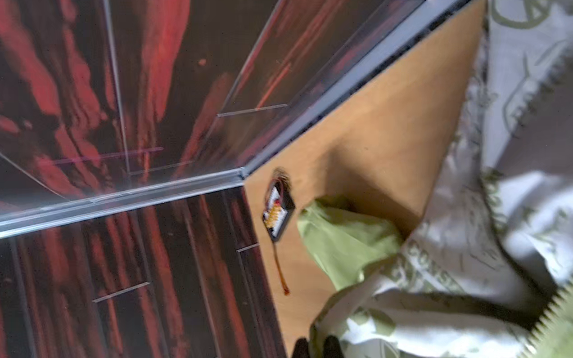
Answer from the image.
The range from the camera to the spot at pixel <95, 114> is 31 cm.
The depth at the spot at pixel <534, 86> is 17 cm.
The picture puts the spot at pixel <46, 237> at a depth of 72 cm.
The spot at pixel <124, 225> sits 78 cm from the camera.
